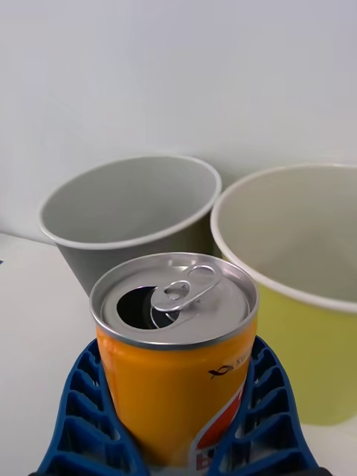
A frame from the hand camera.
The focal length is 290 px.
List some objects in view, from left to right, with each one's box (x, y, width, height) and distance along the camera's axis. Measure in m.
- gray bucket: [38, 156, 184, 139], 0.421 m
- yellow-green bucket: [211, 164, 146, 261], 0.361 m

